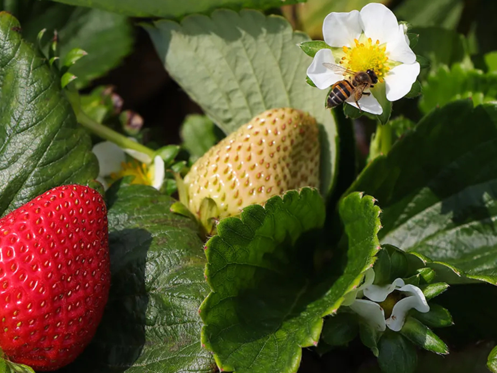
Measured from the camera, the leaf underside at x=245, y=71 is 26.7 centimeters away.
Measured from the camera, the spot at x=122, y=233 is 23.7 centimeters away.
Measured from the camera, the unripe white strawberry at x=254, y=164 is 24.4 centimeters away.
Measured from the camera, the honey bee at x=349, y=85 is 22.2 centimeters away.
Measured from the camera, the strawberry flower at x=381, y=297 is 22.0 centimeters away.
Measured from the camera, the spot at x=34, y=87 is 23.6 centimeters away.
